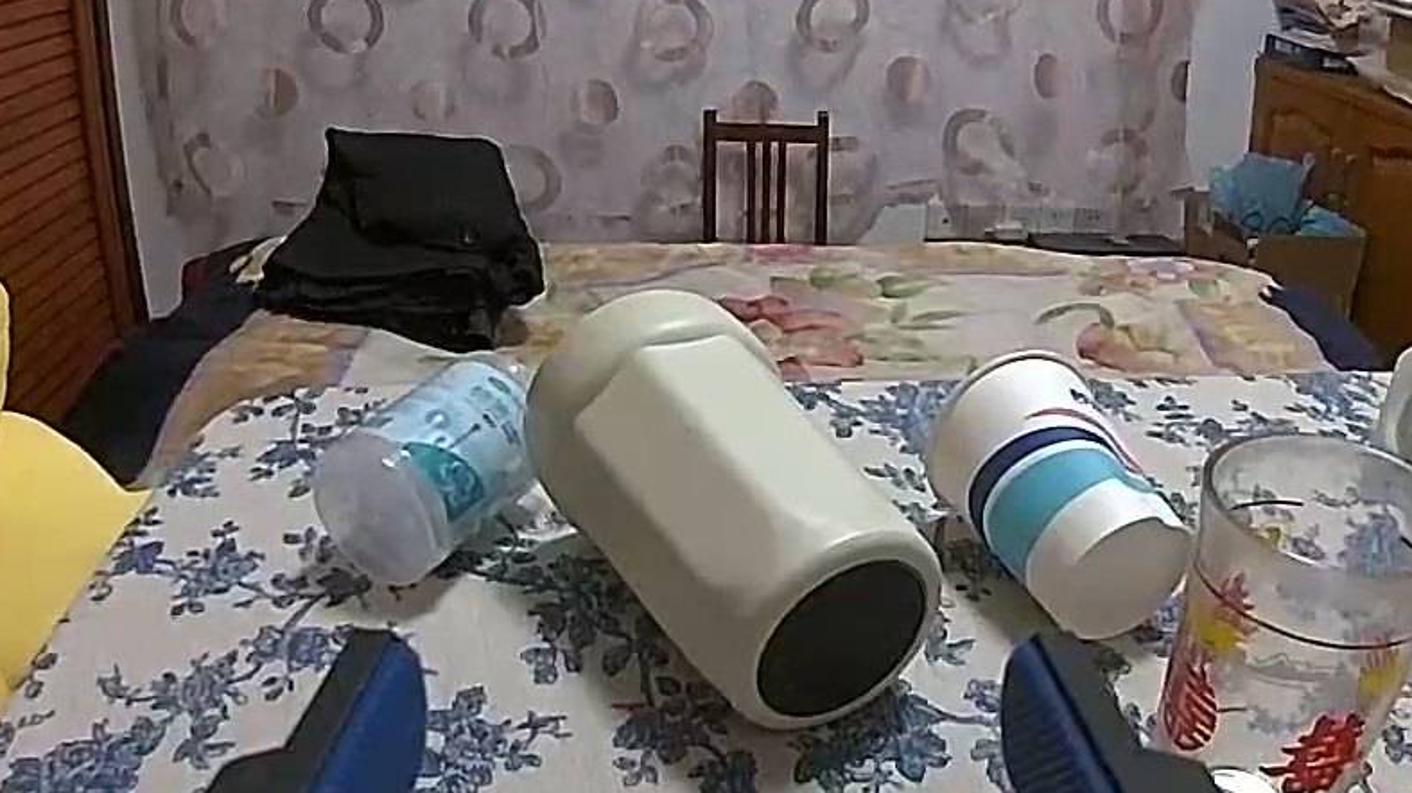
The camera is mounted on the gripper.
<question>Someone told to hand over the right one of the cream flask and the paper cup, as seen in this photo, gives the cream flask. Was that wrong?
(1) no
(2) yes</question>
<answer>2</answer>
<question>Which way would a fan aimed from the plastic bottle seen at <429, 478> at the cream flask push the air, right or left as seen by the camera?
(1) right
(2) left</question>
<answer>1</answer>
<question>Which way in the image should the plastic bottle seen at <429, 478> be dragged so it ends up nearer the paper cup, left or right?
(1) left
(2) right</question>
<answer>2</answer>
